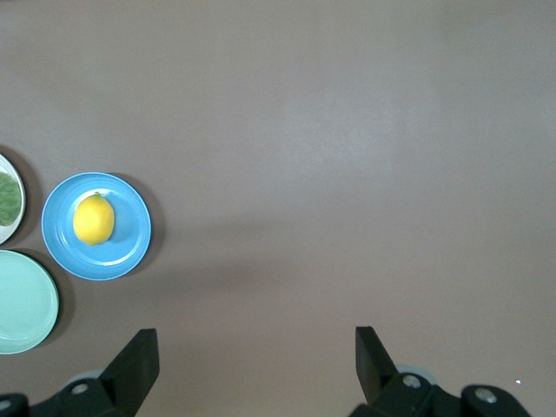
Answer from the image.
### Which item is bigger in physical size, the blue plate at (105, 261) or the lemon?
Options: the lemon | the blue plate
the blue plate

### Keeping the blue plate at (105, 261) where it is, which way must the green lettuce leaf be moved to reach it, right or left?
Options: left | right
right

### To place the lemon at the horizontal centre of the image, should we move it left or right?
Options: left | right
right

